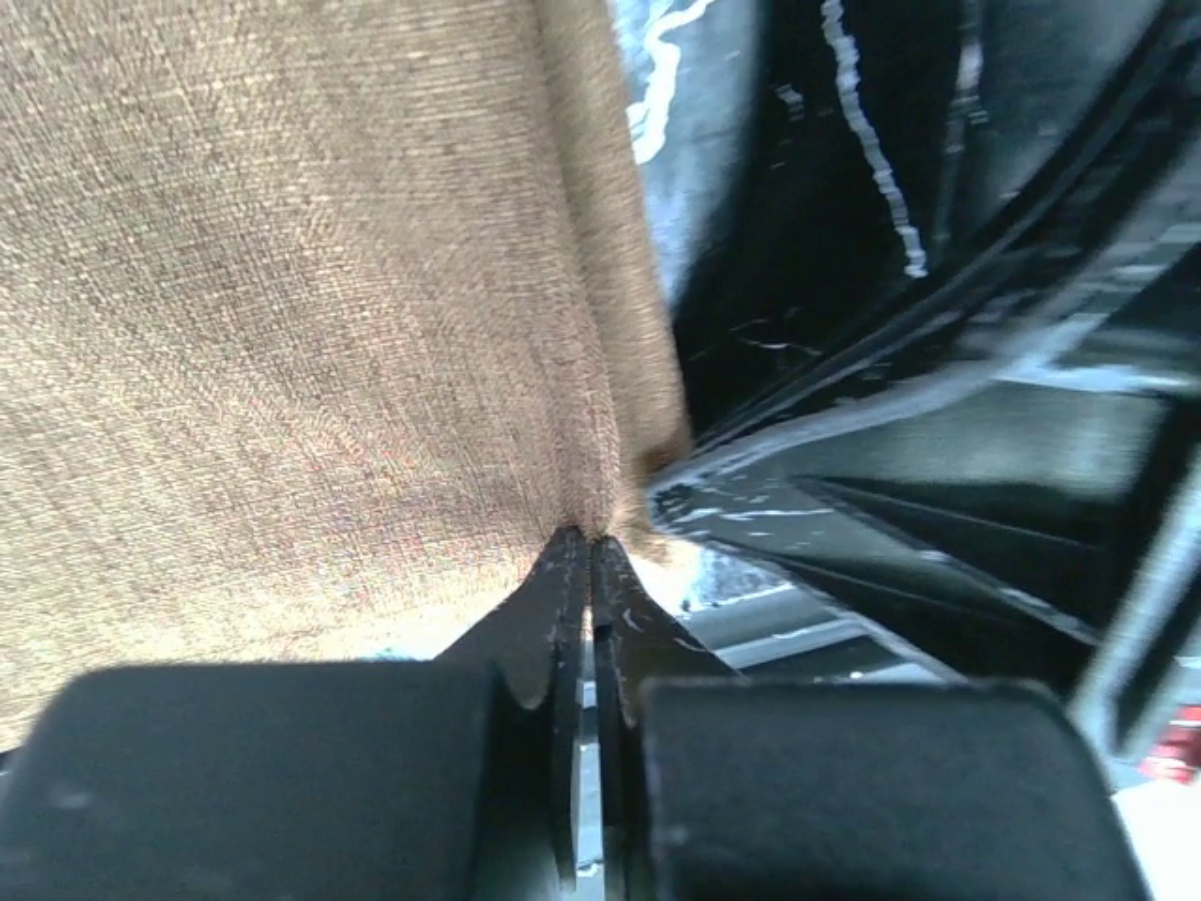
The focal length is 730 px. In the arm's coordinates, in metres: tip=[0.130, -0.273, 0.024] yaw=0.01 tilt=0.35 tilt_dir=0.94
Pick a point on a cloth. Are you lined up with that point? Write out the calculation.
Cloth: at (334, 338)
Where the gripper would land: (587, 530)
Gap right in the image ≈ -0.044 m
Gap up in the image ≈ 0.046 m
Image right, in the arm's axes = (cos(yaw), sin(yaw)) = (cos(0.01), sin(0.01)) = (1.000, 0.010)
Image up, in the arm's axes = (-sin(yaw), cos(yaw)) = (-0.010, 1.000)
Move = gap right × image right + gap up × image up = -0.044 × (1.000, 0.010) + 0.046 × (-0.010, 1.000) = (-0.044, 0.046) m
New position = tip + move = (0.130, -0.273) + (-0.044, 0.046) = (0.086, -0.227) m
Distance to move = √((-0.044)² + 0.046²) = 0.064 m
Lined up (within 0.02 m)? 0.064 ≥ 0.02, so no
